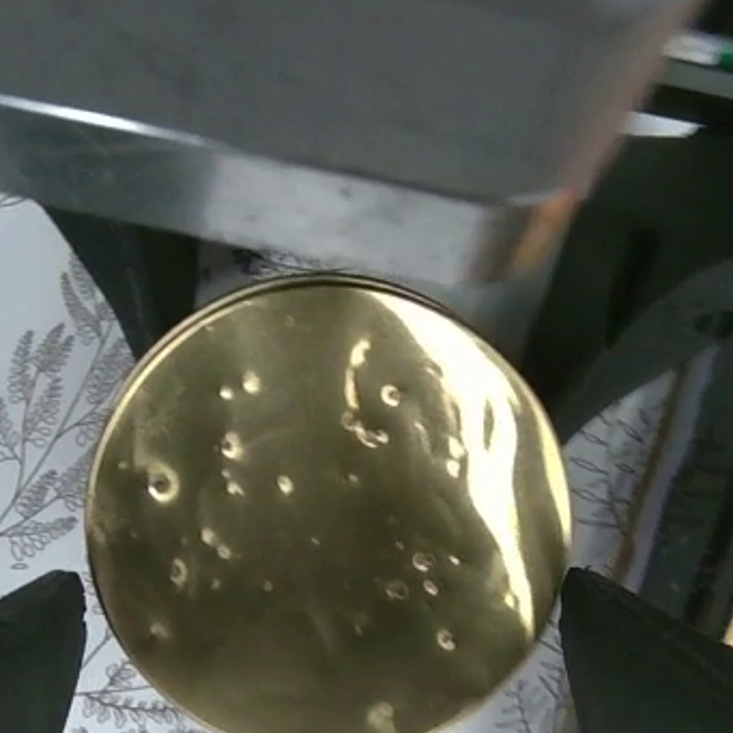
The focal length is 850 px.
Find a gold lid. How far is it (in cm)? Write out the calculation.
Location: (325, 506)
Edge pixels: (114, 412), (539, 624)
Size in pixels = √((539 - 114)² + (624 - 412)²) = 475 px
True size ≈ 8.0 cm
Depth = focal length × true size / size in pixels = 850 × 8.0 / 475 = 14.3 cm
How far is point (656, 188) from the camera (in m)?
0.13
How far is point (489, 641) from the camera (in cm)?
14.5
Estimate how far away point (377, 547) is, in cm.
14.2
